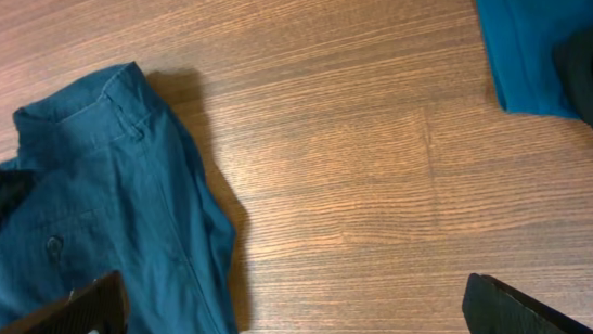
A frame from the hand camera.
How far are the royal blue cloth at x=533, y=21 and pixel x=286, y=126 from each other (cm)? Reply in plain English. My estimate is 20.3 centimeters.
camera to the royal blue cloth at x=533, y=21 distance pls
Use cm. Reply in plain English. About 25.0 centimeters from the camera.
Is the gap between the camera and pixel x=177, y=153 smaller than 22 centimeters? no
Depth of pixel x=210, y=47 from the viewer (cm)? Reply in plain English. Maybe 32.5 centimeters.
Estimate the true distance between pixel x=210, y=47 and pixel x=86, y=227. Use cm. Reply in plain English. The distance is about 20.3 centimeters.
Is it pixel x=501, y=90 or pixel x=216, y=251 that's farther from the camera? Reply in plain English. Pixel x=216, y=251 is the more distant one.
Tell me how far into the scene pixel x=86, y=227 sits, measured from the camera. Use cm. Reply in plain English. Close to 32.9 centimeters.
What distance separates pixel x=286, y=126 from the camera (cm)? Reply in plain English. 30.3 centimeters.
